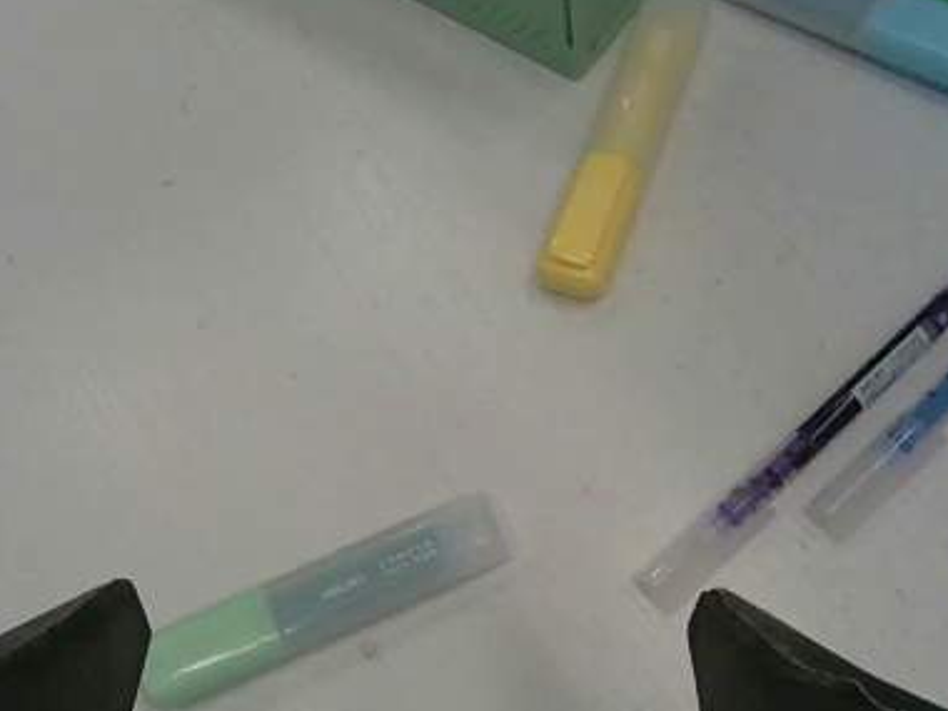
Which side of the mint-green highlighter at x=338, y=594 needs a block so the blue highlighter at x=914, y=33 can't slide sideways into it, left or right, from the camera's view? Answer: right
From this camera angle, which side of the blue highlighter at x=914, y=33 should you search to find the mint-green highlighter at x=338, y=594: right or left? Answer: left
